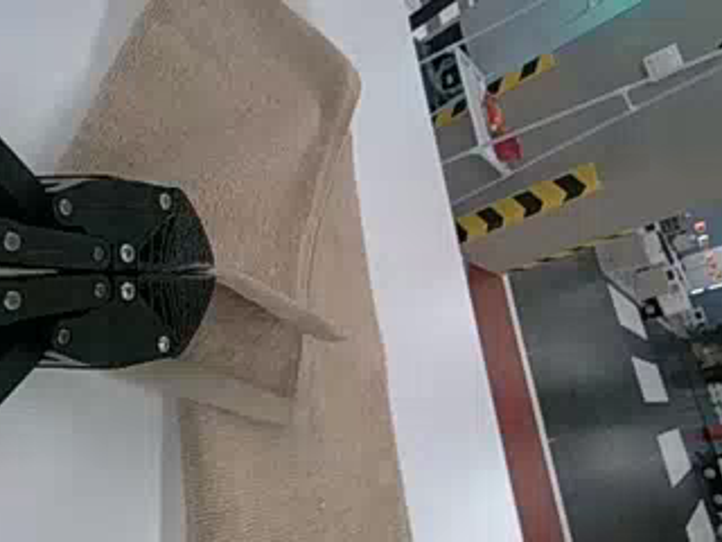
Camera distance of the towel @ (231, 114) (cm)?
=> 33.6 cm
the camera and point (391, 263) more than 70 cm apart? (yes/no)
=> no
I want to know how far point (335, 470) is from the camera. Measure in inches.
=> 12.0 in
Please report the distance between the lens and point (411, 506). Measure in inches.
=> 14.2 in
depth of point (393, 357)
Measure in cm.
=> 40.5 cm
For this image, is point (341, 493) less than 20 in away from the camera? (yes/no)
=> yes
